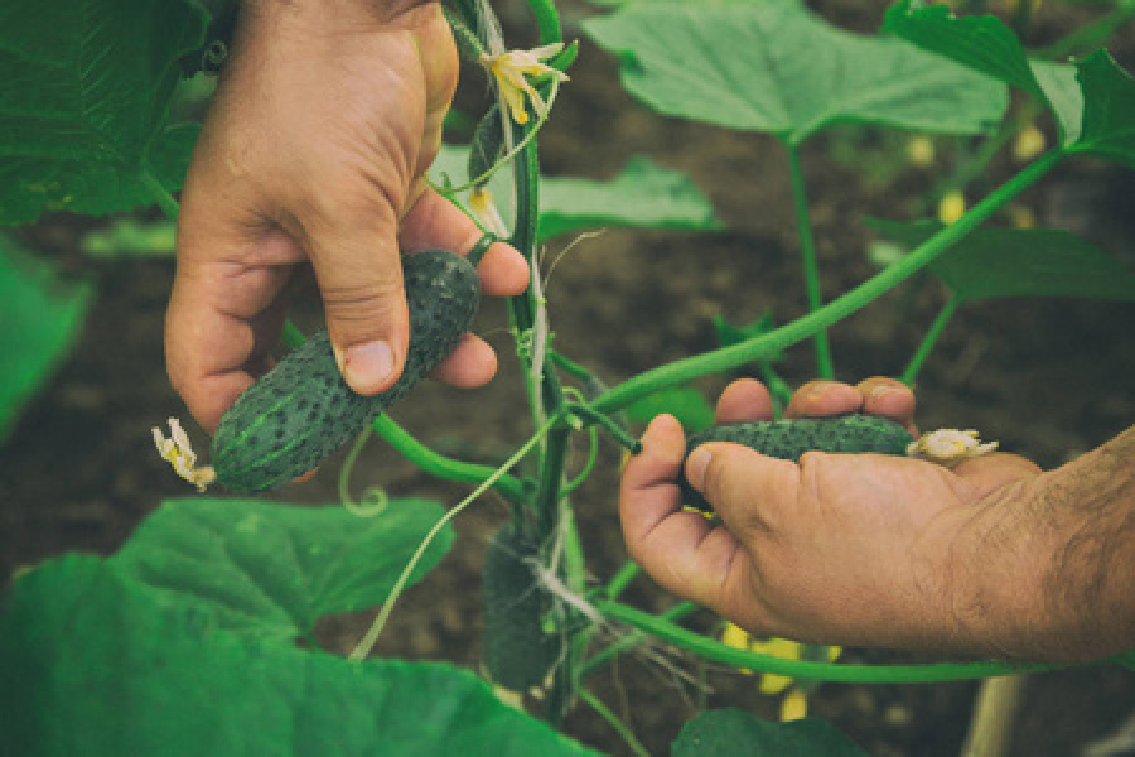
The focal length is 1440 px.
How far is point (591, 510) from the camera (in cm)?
79.4
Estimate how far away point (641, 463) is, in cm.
47.4
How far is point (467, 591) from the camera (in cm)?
75.0
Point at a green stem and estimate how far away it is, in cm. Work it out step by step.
Pixel: (828, 311)
Edges: (606, 412), (1060, 160)
Size in the image = √((1060 − 606)² + (412 − 160)²) = 519 px
Physical size ≈ 16.6 cm
Distance = focal length × physical size / size in the image = 1440 × 16.6 / 519 = 46.1 cm
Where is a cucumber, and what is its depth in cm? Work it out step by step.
Pixel: (324, 394)
Edges: (218, 478), (477, 276)
Size in the image = √((477 − 218)² + (478 − 276)²) = 328 px
Physical size ≈ 9.4 cm
Distance = focal length × physical size / size in the image = 1440 × 9.4 / 328 = 41.3 cm
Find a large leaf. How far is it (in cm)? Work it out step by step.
Pixel: (278, 558)
Edges: (114, 563), (445, 553)
Size in the image = √((445 − 114)² + (563 − 553)²) = 331 px
Physical size ≈ 13.3 cm
Distance = focal length × physical size / size in the image = 1440 × 13.3 / 331 = 57.9 cm
